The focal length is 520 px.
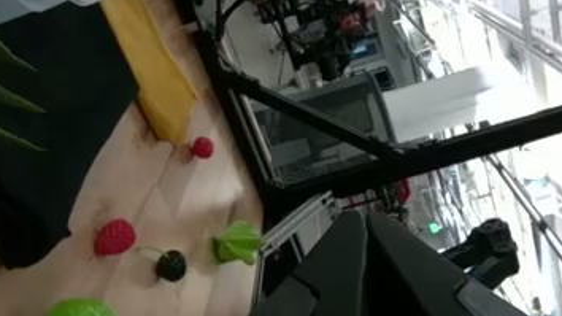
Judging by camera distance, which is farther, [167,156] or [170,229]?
[167,156]

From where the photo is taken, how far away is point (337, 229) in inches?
3.71

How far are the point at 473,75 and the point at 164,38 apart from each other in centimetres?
417.9

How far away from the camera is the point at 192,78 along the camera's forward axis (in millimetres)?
707

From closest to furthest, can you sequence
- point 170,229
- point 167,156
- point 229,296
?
point 170,229 < point 167,156 < point 229,296

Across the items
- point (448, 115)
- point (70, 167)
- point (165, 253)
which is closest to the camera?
point (70, 167)

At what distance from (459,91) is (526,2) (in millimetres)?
1003

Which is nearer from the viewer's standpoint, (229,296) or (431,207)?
(229,296)

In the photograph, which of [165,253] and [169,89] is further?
[169,89]

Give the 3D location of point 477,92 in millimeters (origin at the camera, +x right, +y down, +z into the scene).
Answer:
(1704, -565, 4329)

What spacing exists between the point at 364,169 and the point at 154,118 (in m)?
0.421

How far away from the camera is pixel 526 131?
0.787m

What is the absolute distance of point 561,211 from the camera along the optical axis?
451.2 centimetres

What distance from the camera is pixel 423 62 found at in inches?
170.98

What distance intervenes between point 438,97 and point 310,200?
3.745 m

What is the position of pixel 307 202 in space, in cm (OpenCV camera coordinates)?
(4.5, 7.2, 84.2)

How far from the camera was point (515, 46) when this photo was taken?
453.3cm

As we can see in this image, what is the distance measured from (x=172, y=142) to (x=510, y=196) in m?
4.741

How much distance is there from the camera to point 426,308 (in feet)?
0.213

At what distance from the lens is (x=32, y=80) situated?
33.2 centimetres

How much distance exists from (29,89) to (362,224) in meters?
0.288

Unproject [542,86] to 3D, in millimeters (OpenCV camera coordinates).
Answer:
(2385, -652, 4492)

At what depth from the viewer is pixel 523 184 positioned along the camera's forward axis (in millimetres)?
4656
